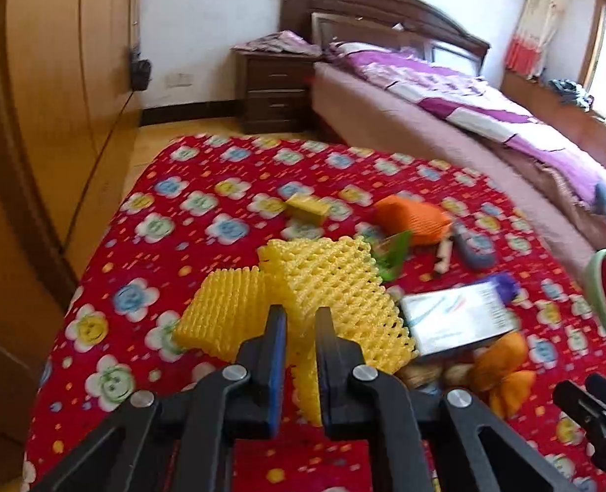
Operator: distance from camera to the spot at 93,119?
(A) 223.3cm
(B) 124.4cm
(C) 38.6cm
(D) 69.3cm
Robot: D
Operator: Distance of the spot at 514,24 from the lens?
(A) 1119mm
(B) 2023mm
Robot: B
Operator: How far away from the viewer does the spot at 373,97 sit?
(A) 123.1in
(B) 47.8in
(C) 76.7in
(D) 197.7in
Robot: B
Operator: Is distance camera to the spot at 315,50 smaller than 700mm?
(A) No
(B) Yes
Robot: A
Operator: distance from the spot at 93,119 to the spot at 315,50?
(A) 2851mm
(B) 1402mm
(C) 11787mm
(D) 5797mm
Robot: B
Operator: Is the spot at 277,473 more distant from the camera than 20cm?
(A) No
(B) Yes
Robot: A
